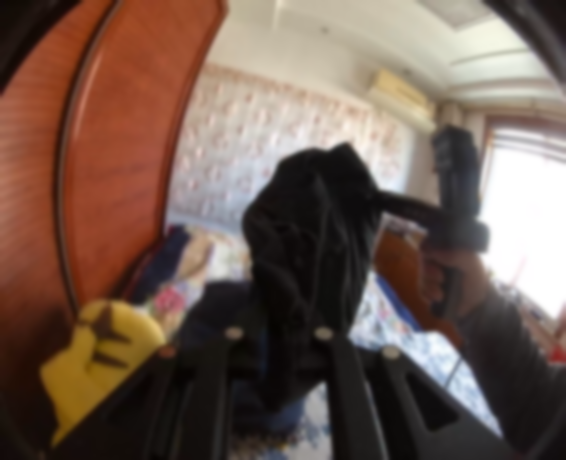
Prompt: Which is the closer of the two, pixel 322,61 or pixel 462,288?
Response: pixel 462,288

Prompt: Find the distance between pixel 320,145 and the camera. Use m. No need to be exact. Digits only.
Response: 1.9

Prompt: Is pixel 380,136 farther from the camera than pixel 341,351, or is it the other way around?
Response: pixel 380,136

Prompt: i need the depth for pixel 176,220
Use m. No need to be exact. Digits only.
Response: 2.0

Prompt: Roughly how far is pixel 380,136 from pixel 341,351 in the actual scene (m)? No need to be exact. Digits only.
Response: 2.3

